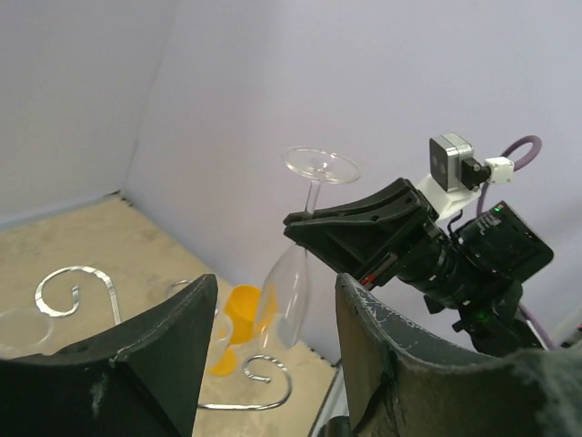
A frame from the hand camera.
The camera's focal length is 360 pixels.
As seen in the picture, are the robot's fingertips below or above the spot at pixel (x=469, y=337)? above
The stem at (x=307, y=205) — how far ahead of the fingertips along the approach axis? 155 mm
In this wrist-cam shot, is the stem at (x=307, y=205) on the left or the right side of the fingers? right
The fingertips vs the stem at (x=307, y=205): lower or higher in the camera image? lower
